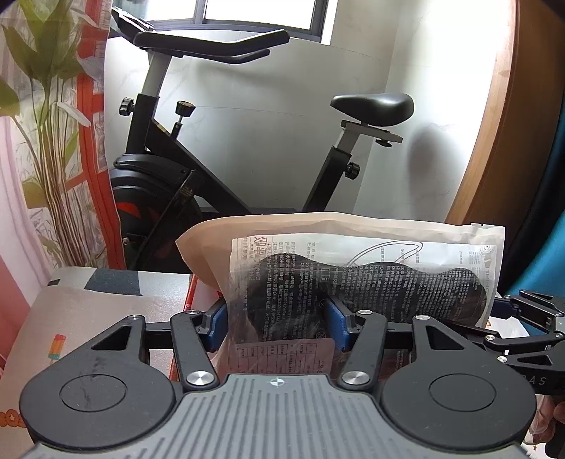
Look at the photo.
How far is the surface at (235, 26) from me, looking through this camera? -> 31 inches
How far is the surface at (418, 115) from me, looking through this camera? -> 28 inches
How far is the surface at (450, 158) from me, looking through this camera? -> 23 inches
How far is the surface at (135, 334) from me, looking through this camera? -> 3 inches
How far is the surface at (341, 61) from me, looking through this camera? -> 32 inches
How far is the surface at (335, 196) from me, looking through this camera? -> 46 inches
